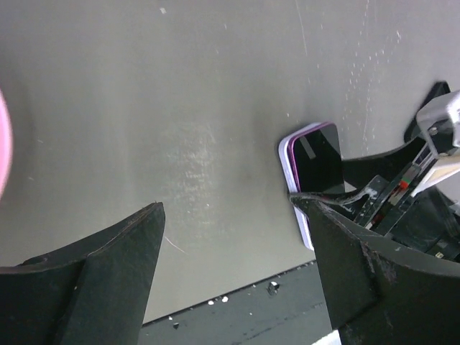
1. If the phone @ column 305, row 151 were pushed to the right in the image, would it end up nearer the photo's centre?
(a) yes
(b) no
b
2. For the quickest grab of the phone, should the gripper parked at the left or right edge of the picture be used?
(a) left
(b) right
b
